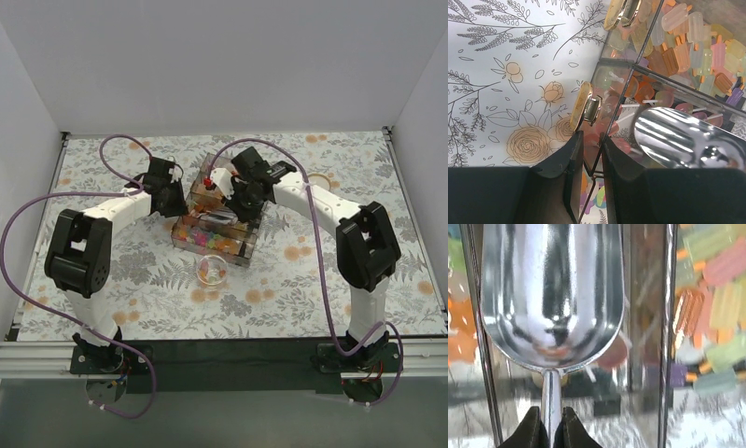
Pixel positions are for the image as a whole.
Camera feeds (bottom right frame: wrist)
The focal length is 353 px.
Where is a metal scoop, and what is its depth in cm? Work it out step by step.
Pixel: (551, 266)
Edges: (493, 342), (611, 342)
Span in pixels = 611 − 493 = 118 px
True span ≈ 4.1 cm
Distance = focal length × true span / span in pixels = 353 × 4.1 / 118 = 12.3 cm
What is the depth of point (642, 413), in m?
0.238
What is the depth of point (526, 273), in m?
0.119
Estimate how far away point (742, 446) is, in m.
0.252
